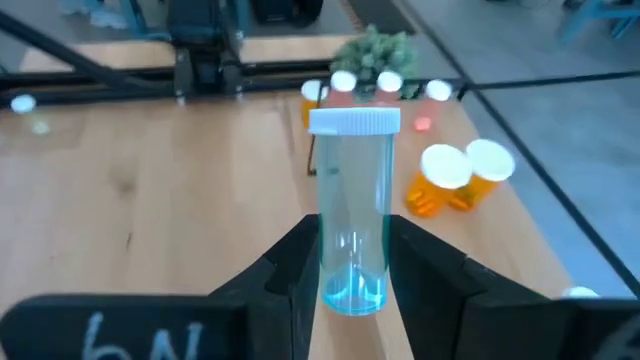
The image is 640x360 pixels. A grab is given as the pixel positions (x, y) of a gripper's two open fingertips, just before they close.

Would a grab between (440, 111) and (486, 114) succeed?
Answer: No

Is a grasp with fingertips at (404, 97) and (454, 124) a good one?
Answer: Yes

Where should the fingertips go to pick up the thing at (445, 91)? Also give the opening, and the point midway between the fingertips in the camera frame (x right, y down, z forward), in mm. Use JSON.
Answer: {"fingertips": [[412, 99], [449, 115]], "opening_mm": 48, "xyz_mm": [136, -87, 394]}

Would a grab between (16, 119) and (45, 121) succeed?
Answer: Yes

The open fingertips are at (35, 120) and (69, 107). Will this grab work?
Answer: No

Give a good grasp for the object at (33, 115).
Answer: [[25, 125], [36, 106]]

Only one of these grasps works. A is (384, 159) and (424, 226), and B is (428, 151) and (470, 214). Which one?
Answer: B

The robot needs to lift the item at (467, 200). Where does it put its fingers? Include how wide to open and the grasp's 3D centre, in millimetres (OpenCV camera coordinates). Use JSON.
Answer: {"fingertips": [[403, 169], [485, 205]], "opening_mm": 84, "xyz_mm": [121, 9, 314]}

